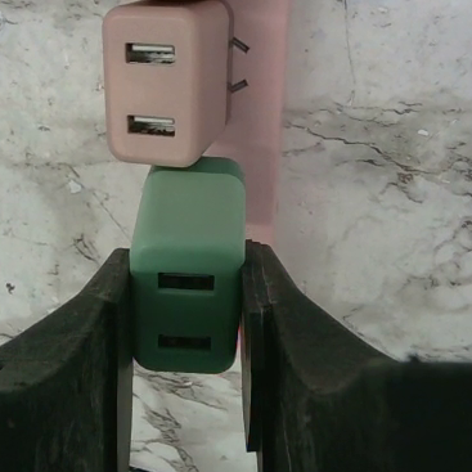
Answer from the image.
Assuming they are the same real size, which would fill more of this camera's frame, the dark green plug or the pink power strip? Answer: the dark green plug
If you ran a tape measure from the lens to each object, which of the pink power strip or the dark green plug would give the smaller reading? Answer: the dark green plug
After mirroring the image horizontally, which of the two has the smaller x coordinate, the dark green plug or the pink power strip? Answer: the pink power strip
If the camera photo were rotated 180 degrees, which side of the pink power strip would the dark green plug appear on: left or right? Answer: right
